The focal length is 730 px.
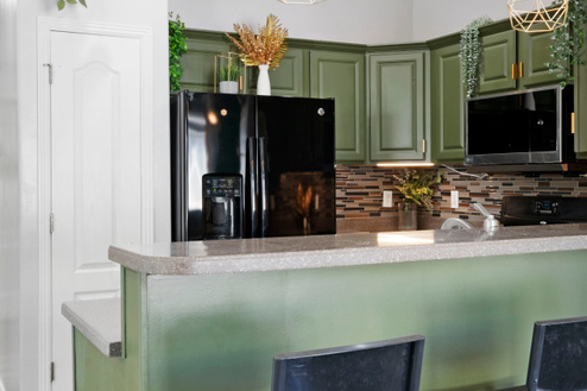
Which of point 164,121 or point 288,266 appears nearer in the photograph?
point 288,266

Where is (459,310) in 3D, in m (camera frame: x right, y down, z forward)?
(0.45, 0.32, 1.99)

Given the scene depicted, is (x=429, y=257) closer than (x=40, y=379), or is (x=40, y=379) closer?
(x=429, y=257)

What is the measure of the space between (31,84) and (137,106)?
52 cm

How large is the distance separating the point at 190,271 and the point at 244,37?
9.95ft

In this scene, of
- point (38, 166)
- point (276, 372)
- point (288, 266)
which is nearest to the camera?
point (276, 372)

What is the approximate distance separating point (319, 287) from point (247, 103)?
214 cm

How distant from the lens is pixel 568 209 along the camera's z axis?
12.2 feet

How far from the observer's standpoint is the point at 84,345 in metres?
2.05

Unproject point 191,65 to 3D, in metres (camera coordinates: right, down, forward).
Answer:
(-0.60, -0.76, 4.27)

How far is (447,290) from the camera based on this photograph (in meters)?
1.98

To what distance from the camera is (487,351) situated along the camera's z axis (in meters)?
2.04

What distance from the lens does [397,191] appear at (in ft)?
17.3

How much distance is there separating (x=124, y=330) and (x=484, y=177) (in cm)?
341

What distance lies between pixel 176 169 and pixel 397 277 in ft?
6.89

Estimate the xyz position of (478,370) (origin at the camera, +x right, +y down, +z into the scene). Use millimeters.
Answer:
(513, 485, 2022)

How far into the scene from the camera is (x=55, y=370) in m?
3.54

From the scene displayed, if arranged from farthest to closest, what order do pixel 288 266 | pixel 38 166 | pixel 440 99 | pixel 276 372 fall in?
pixel 440 99, pixel 38 166, pixel 288 266, pixel 276 372

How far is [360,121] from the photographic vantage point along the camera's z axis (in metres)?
4.74

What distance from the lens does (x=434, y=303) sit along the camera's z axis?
196 centimetres

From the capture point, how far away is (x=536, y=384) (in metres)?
1.59

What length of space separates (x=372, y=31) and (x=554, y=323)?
3.85 meters
